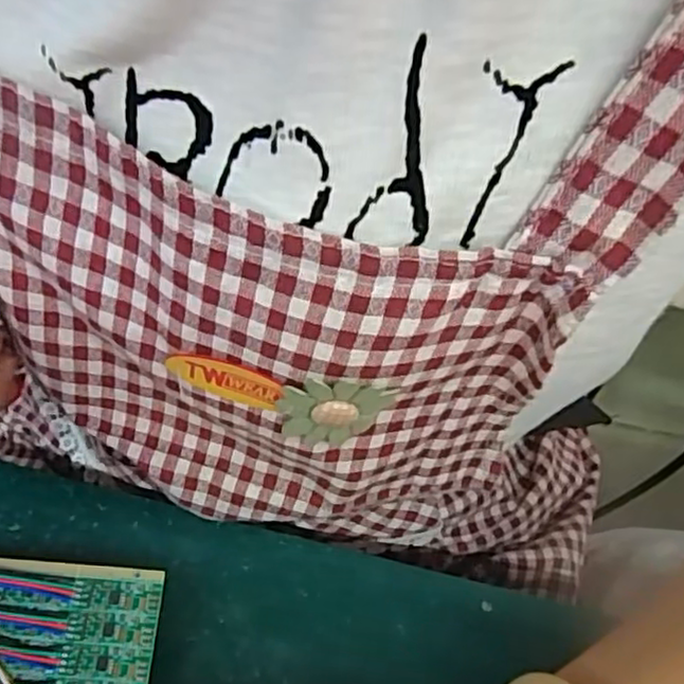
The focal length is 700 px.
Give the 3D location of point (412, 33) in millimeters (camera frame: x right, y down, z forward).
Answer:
(13, -63, 167)

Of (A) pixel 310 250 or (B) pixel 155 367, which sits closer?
(A) pixel 310 250

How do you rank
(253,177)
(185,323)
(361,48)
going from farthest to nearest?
(185,323) > (253,177) > (361,48)

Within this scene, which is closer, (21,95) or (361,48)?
(361,48)

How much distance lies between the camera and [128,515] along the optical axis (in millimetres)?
292

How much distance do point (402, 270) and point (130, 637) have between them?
0.517 ft

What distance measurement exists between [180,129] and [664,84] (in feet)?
0.374

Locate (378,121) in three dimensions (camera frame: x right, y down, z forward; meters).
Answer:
(0.007, -0.048, 0.175)

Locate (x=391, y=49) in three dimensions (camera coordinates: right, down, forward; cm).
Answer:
(0.9, -6.1, 16.9)

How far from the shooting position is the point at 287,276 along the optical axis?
0.195 meters

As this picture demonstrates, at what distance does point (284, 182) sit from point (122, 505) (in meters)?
0.177

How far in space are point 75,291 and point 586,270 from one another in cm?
15.0

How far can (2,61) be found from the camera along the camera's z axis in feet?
0.664

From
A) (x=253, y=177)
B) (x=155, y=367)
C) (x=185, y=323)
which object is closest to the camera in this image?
(x=253, y=177)

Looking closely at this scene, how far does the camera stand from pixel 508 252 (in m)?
0.193

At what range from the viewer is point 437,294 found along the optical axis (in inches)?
7.75

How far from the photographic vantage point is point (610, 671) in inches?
8.36

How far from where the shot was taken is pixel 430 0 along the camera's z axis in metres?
0.164

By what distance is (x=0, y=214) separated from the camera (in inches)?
8.50

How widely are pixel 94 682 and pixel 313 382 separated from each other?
13.0 centimetres

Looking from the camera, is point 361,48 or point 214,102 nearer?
point 361,48

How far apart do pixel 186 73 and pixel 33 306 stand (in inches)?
3.91

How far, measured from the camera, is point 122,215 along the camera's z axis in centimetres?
20.9
